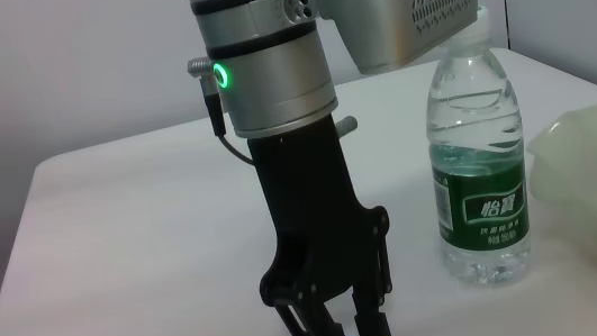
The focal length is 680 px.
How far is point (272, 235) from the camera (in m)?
0.55
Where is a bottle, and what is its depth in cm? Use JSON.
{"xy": [473, 111], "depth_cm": 41.0}
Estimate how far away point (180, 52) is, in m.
0.82
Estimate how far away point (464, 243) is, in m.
0.44
